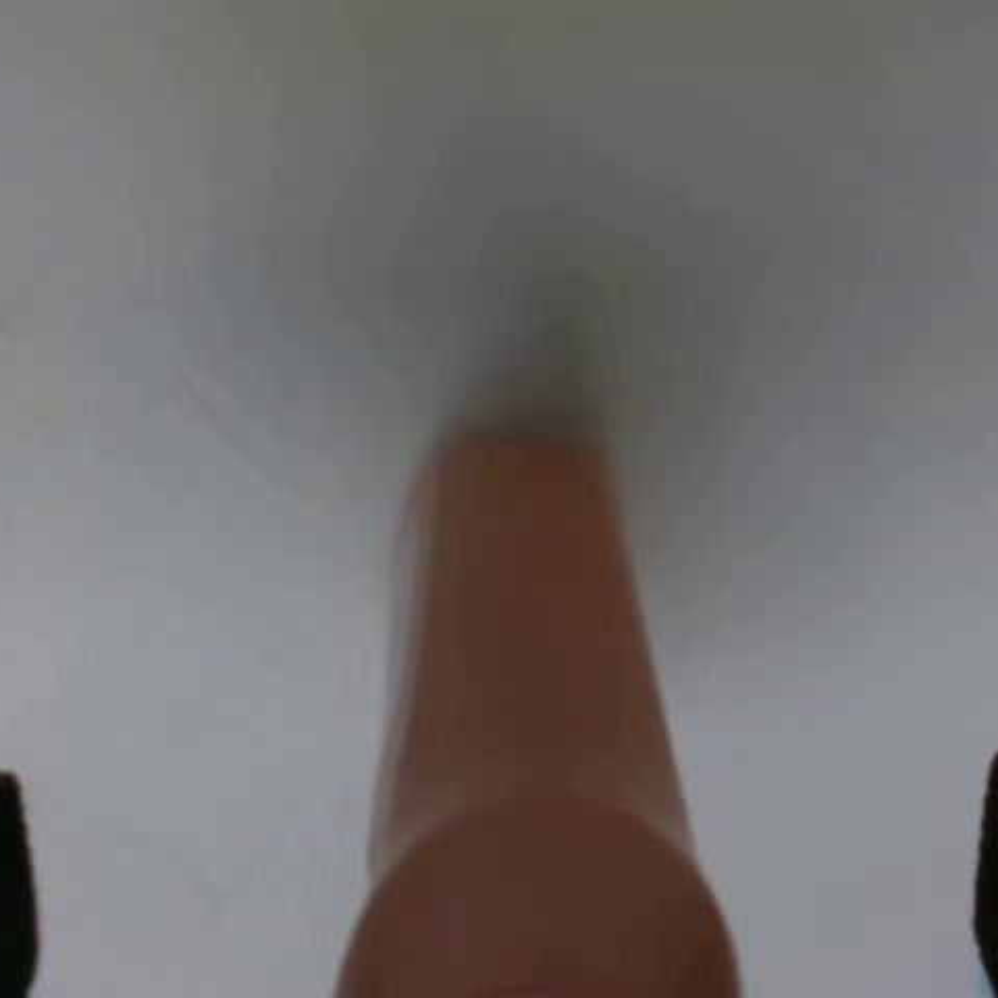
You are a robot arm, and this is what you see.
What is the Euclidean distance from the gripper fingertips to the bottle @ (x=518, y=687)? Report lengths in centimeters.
I'd put it at 1.7 cm.

